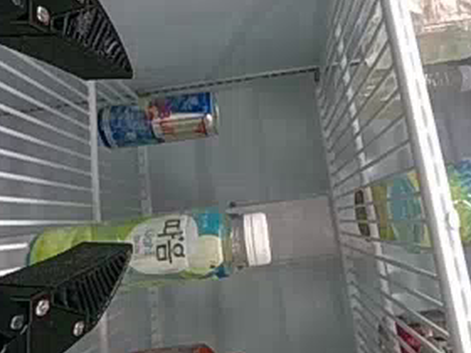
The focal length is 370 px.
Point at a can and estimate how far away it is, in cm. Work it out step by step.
Position in the image: (177, 118)
Endpoints: (98, 128), (218, 113)
Apparent size = √((218 - 98)² + (128 - 113)²) = 121 px
Physical size ≈ 13.5 cm
Depth = focal length · physical size / apparent size = 370 · 13.5 / 121 = 41.3 cm
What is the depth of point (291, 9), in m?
0.390
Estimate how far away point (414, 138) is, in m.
0.209
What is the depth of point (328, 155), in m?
0.531
